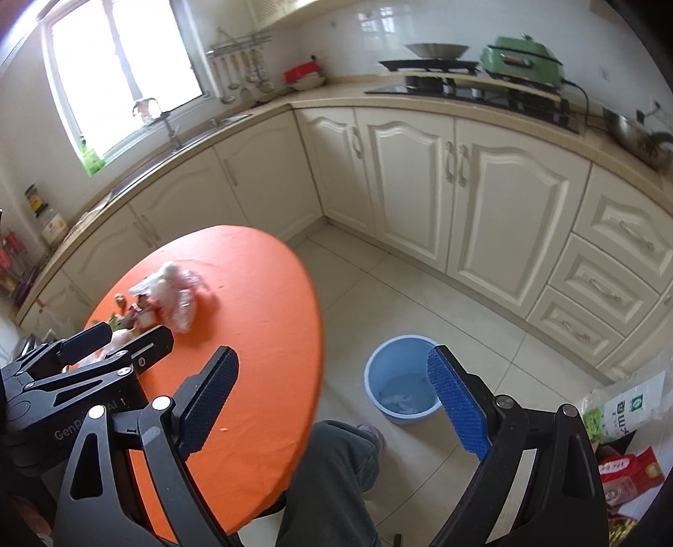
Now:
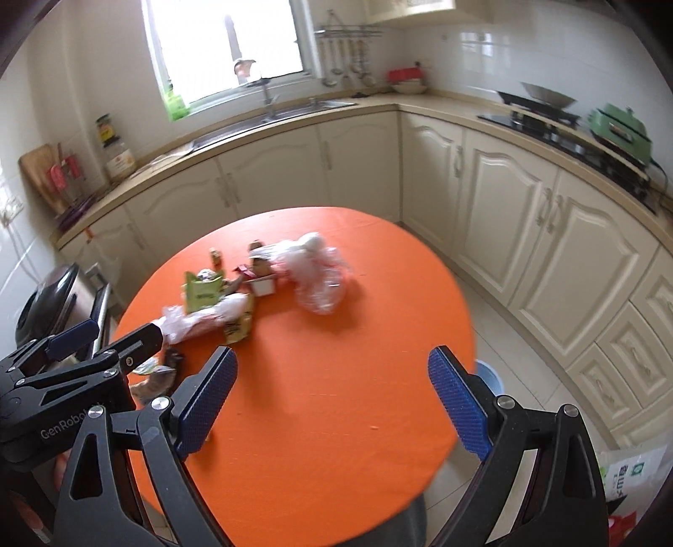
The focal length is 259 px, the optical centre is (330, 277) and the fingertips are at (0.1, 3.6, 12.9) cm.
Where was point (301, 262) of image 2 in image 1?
[163, 290]
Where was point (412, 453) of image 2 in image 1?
[259, 454]
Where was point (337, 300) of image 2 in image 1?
[191, 318]
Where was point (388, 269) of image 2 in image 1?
[242, 276]
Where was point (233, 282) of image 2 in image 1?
[122, 320]
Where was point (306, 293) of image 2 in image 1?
[169, 317]
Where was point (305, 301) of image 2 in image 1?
[170, 324]
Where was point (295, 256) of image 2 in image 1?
[157, 286]
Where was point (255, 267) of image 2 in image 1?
[139, 303]
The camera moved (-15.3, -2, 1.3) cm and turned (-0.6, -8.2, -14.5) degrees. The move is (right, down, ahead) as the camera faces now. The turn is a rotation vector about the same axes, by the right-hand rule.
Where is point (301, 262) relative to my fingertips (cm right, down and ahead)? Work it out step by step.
Match in image 1: (163, 290)
Lens distortion: too large to triangulate
Estimated depth ≈ 33.6 cm
Right of the camera = (x - centre x) · depth / focal length = (301 - 330) · 33.6 / 259 = -3.8 cm
Down from the camera = (y - centre y) · depth / focal length = (262 - 277) · 33.6 / 259 = -1.9 cm
From the fingertips = (right, down, depth) - fingertips = (-3.8, -1.9, 33.6) - (0.1, 3.6, 12.9) = (-3.9, -5.5, 20.7) cm
Would closing now pinch that exact spot? no
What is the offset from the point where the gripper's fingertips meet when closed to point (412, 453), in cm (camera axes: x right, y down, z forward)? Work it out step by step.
Match in image 1: (259, 454)
Lens distortion: too large to triangulate
Estimated depth ≈ 19.0 cm
Right of the camera ≈ 7.6 cm
Down from the camera ≈ 16.4 cm
From the fingertips = (right, down, depth) - fingertips = (7.6, 16.4, 19.0) - (0.1, 3.6, 12.9) = (7.5, 12.8, 6.1) cm
Would closing now pinch that exact spot? no
